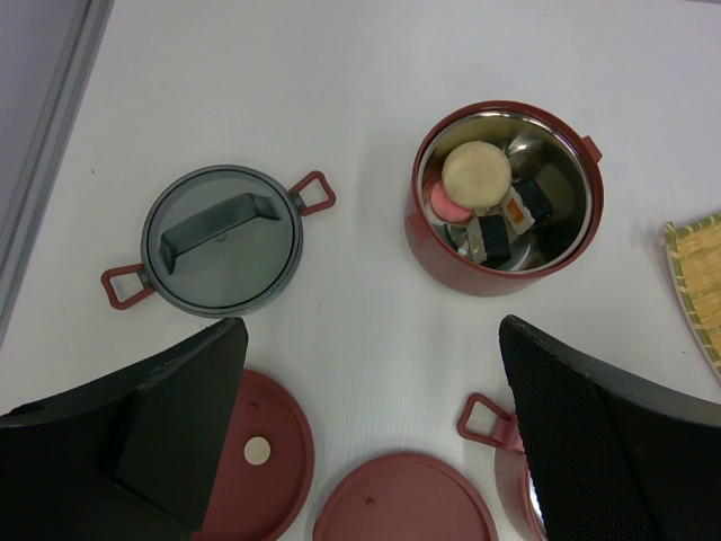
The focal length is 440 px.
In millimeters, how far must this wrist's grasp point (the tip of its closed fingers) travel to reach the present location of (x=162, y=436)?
73

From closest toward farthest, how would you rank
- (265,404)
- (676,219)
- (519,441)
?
(519,441), (265,404), (676,219)

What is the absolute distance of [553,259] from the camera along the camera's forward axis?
32.2 centimetres

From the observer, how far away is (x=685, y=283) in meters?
0.395

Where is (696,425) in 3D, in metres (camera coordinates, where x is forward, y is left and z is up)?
(0.060, -0.045, -0.021)

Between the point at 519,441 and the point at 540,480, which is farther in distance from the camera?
the point at 519,441

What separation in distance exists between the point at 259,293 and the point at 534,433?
30.0cm

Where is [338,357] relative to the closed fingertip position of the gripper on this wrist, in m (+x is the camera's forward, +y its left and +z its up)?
(0.234, 0.025, -0.056)

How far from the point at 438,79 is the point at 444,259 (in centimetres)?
23.3

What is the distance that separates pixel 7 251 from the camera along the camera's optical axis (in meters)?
0.401

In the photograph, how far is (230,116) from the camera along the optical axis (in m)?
0.442

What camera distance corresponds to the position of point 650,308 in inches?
15.81

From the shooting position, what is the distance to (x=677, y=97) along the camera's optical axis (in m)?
0.462

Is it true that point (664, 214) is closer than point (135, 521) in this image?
No

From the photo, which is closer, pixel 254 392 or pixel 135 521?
pixel 135 521

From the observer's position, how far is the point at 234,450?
1.162 feet

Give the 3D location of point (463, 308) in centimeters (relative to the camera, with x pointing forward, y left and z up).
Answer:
(39.7, -8.8, -3.3)

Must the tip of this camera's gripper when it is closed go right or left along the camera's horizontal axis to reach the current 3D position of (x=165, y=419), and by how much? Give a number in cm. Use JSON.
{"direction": "left", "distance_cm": 4.4}

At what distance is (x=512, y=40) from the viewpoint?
1.563 feet

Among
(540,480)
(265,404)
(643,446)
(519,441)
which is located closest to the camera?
(643,446)

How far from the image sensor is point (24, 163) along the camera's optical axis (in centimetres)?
43.0

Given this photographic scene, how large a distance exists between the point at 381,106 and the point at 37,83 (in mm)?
362

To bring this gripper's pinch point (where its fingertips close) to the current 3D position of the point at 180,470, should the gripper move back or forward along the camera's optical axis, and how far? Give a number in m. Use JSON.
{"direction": "back", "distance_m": 0.048}

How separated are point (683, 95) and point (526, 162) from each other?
0.237 m

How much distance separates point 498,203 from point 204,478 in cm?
33.7

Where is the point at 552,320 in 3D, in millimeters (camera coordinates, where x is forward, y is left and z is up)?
(396, -168, -45)

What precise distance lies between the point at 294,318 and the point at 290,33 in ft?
1.015
